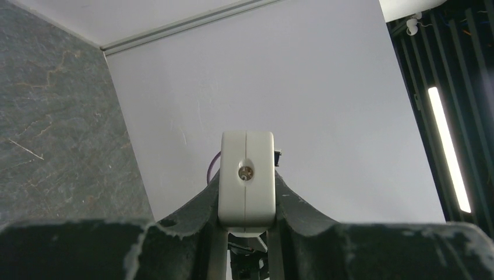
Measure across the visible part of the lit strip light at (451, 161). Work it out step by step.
Physical span: about 114.8 cm
Endpoints: (431, 87), (466, 211)
Apparent span = sqrt((466 - 431)^2 + (211 - 87)^2) = 129 px
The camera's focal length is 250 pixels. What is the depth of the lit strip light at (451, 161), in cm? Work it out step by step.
Depth = focal length * physical span / apparent span = 250 * 114.8 / 129 = 222.5 cm
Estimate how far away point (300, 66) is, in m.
0.843
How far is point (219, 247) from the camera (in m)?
0.098
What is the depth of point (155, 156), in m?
0.863
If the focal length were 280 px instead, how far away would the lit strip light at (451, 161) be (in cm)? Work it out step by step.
Depth = focal length * physical span / apparent span = 280 * 114.8 / 129 = 249.2 cm
